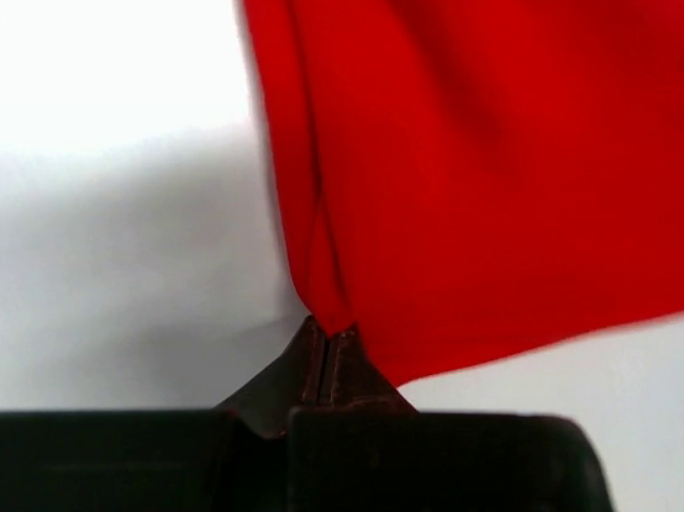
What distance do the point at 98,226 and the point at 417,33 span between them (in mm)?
102

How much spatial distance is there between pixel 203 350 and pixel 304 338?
0.133ft

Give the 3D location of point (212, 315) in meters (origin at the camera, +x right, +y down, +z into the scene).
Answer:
(-0.038, 0.018, 0.144)

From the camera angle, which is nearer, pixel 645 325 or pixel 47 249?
pixel 47 249

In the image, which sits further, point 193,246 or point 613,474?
point 613,474

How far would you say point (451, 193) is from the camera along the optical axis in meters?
0.150

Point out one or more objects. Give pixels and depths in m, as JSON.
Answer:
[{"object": "table", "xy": [89, 284], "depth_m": 0.132}]

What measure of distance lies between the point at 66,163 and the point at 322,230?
69 mm

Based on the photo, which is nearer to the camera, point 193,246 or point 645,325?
point 193,246

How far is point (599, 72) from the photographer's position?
156 millimetres

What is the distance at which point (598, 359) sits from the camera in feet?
0.641

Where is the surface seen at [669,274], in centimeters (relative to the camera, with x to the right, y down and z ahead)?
(12.6, 0.7, 18.3)

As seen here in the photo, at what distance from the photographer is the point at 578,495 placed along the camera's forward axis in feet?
0.099

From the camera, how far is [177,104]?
128 millimetres

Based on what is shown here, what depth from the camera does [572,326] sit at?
0.578 ft

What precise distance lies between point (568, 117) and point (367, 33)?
0.072 m

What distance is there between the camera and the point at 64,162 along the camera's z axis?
4.87 inches

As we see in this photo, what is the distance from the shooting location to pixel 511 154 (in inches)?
6.02
